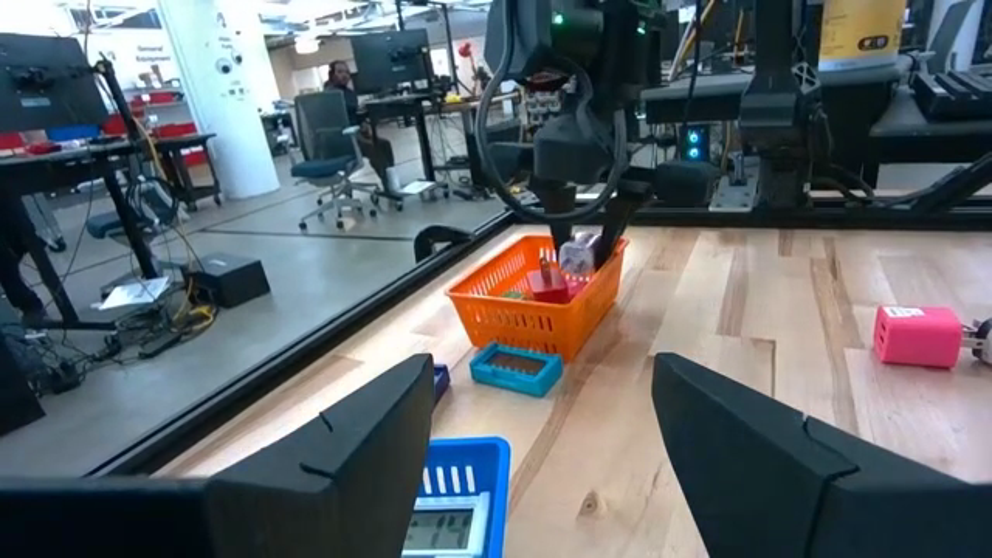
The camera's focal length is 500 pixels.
> Seen through the front of a slide of this image, which side holds the red block located at 918,332, left or right?
Right
> Which side of the red block located at 918,332 do I put my fingers on to slide it farther from the gripper, left or right, in the camera view?
Left
> Scanning this photo from top to bottom, which do you reach first, the dark display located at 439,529 or the red block located at 918,332?
The red block
> If the photo were rotated 90 degrees clockwise, which would be further left: the red block located at 918,332 or the dark display?
The dark display
